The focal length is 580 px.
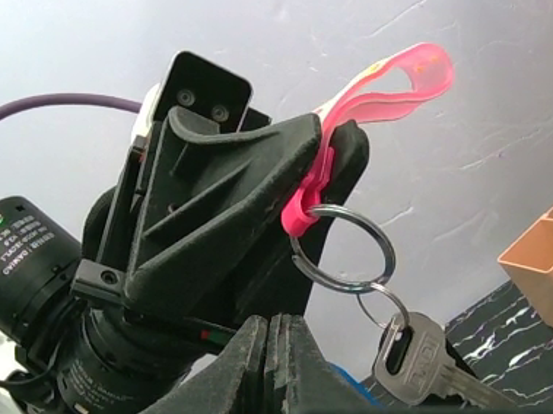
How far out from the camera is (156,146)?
9.61 inches

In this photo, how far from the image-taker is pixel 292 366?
0.10 metres

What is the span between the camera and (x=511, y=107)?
66.3 centimetres

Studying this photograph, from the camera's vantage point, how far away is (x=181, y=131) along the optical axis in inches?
8.96

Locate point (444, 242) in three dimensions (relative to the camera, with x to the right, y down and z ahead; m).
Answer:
(0.211, 0.045, 0.711)

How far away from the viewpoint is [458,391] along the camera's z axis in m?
0.16

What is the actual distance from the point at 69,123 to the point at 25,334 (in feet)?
1.61

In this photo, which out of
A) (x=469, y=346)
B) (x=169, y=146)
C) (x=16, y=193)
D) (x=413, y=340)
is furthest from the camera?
(x=16, y=193)

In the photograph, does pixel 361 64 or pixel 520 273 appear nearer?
pixel 520 273

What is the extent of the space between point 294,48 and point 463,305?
0.37 m

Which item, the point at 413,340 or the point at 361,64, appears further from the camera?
the point at 361,64

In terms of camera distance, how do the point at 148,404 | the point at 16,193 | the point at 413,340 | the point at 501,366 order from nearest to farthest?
the point at 413,340
the point at 148,404
the point at 501,366
the point at 16,193

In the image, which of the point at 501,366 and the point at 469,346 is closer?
the point at 501,366

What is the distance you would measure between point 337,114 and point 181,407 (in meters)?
0.11

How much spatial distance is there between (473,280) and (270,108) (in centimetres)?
33.0

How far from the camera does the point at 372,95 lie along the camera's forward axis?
0.18 m

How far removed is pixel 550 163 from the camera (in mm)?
674

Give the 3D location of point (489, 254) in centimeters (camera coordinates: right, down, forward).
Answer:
(26.8, 6.0, 70.8)

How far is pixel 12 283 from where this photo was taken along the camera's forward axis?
26.1 centimetres

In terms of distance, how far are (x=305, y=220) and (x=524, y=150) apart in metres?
0.60

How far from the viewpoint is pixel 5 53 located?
2.291ft

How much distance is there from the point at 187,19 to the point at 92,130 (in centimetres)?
17.3

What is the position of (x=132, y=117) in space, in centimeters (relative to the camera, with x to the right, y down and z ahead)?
(-17.0, -10.5, 69.8)
